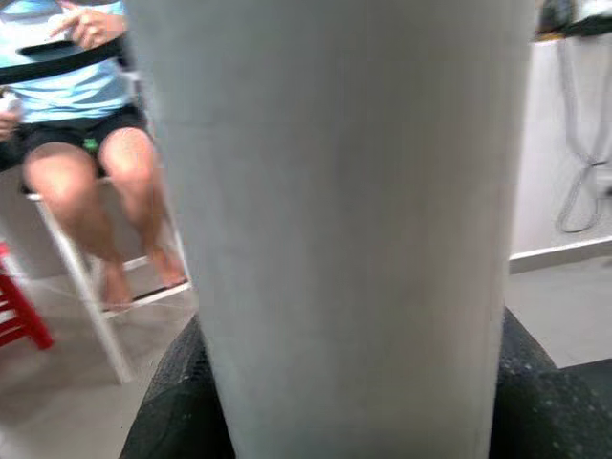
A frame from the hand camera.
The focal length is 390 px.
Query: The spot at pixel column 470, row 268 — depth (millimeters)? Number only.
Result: 65
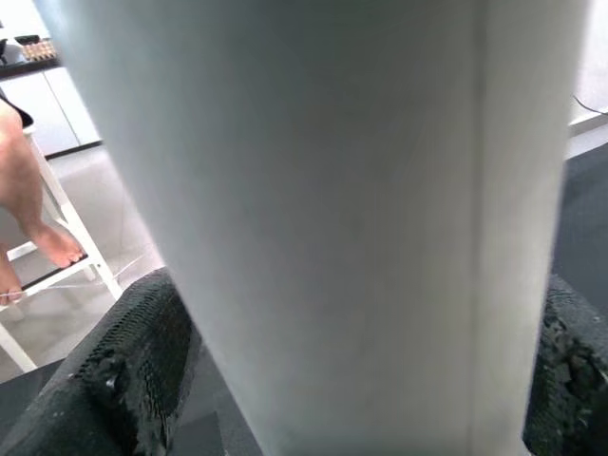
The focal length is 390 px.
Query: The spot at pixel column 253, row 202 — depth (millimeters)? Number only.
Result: 52
